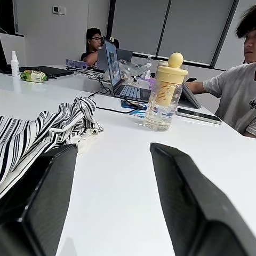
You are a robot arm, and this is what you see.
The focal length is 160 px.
For the point at (116,127) and the striped T-shirt at (5,144), which is farther from the camera? the point at (116,127)
Tell me by how much the point at (35,88) is farther from the camera than the yellow cap at (170,74). about 22.3 cm
Next: the point at (196,131) or the point at (80,239), which is closer to the camera? the point at (80,239)
What's the z-distance of the point at (8,166) from the camera? about 20.3 cm
